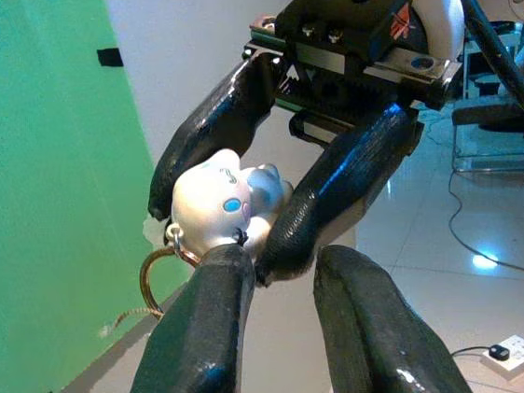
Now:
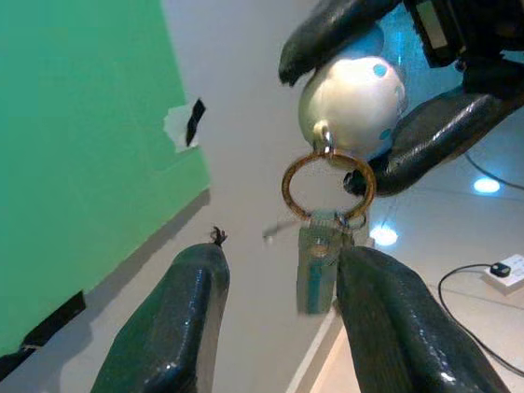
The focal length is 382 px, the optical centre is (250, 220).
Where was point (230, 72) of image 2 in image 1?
hidden
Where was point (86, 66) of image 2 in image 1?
[70, 182]
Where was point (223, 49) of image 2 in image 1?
hidden
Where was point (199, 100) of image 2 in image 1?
hidden
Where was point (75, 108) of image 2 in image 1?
[58, 218]
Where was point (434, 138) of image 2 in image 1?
moved
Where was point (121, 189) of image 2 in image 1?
[98, 288]
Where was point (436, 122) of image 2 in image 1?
moved
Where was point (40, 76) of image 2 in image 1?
[27, 193]
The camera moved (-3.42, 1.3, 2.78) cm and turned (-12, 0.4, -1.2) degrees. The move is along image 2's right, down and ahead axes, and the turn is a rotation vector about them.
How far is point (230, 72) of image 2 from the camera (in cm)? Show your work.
In image 1: hidden, so can't triangulate
Depth ≈ 47.0 cm
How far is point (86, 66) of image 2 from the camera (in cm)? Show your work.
In image 1: (70, 182)
Lens distortion: small
With the camera's turn undone = (70, 182) rotated by (12, -0.4, 1.2) degrees = (60, 94)
Disparity in y = 94 − 66 = 28 px
Pixels from centre = 94 − 220 = -126 px
Depth = (focal length × move down − pixels from centre × move ahead) / disparity = (382 × 1.3 − (-126) × 2.78) / 28 = (496.6 − (-350.28)) / 28 = 846.88 / 28 = 30.2 cm
